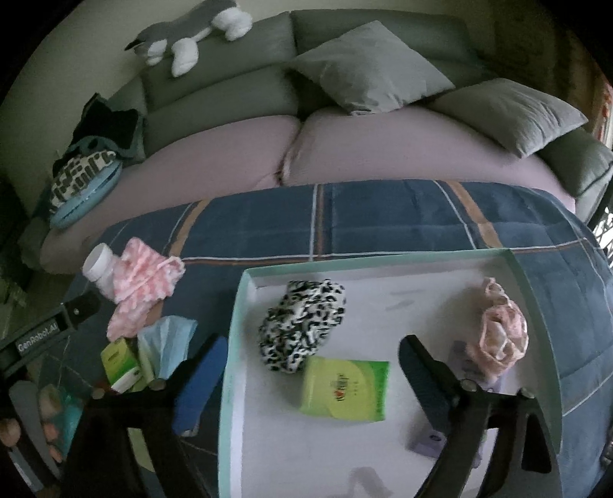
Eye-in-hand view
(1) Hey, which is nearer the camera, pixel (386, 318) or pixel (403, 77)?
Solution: pixel (386, 318)
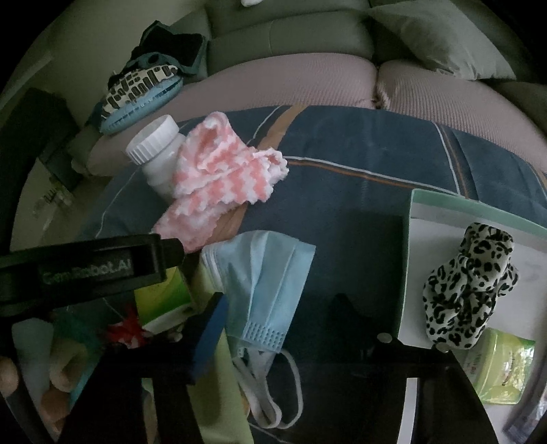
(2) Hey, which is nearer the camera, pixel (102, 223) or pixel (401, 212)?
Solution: pixel (401, 212)
